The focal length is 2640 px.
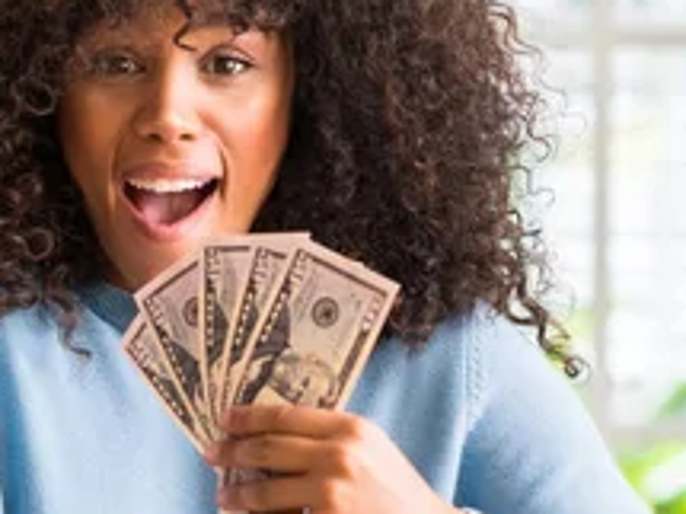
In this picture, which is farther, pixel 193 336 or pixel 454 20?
pixel 454 20

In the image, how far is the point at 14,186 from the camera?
6.12 ft

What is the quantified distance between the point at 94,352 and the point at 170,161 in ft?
0.52

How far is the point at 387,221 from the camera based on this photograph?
76.0 inches

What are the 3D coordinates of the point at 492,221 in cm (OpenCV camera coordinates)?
(11, -3, 195)

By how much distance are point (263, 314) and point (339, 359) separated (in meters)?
0.06

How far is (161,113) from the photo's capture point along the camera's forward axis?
1.80m

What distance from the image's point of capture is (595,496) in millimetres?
1852

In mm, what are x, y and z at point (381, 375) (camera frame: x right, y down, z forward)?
(27, 84, 1872)

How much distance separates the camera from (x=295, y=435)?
5.19 feet

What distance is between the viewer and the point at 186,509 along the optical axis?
1845 mm

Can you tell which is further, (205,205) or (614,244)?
(614,244)

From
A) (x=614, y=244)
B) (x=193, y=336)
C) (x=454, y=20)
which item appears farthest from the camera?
(x=614, y=244)

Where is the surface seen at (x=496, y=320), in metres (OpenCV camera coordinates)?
(0.11, 0.05, 1.92)

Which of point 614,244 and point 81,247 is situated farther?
point 614,244

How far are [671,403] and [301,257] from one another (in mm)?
2831

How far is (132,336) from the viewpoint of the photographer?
1696 millimetres

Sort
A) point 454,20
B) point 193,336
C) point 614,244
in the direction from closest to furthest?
point 193,336 → point 454,20 → point 614,244

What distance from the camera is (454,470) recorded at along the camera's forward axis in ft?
6.02

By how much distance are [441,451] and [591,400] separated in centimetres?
173

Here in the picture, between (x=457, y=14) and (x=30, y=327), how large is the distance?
0.41m

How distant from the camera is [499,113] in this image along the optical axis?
2023 mm

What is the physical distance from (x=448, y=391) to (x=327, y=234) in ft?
0.54
